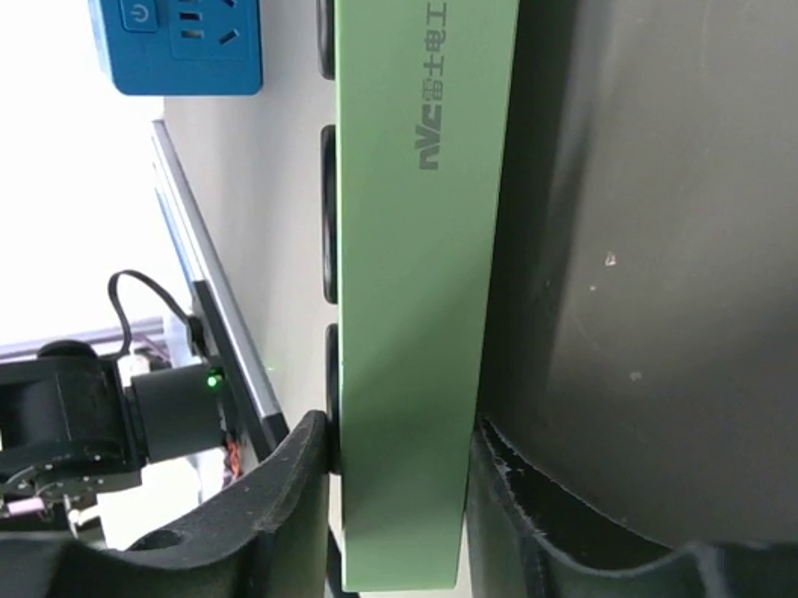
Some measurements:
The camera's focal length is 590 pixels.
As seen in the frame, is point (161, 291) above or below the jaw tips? above
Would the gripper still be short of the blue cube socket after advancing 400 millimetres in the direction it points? no
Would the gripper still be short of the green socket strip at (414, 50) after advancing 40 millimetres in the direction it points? no
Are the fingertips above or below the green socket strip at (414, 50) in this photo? below
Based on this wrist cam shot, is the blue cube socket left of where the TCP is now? yes
